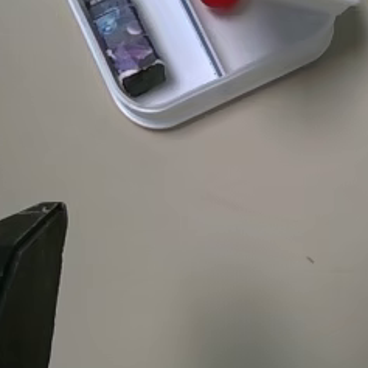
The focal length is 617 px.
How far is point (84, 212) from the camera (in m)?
0.21
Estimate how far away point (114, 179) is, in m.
0.21
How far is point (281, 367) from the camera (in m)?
0.19
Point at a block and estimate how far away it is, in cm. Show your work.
Pixel: (121, 33)
Endpoints: (101, 46), (142, 25)
Size in the image = sqrt((142 - 101)^2 + (46 - 25)^2) = 46 px
True size ≈ 1.6 cm
Distance = focal length * true size / size in the image = 617 * 1.6 / 46 = 21.5 cm
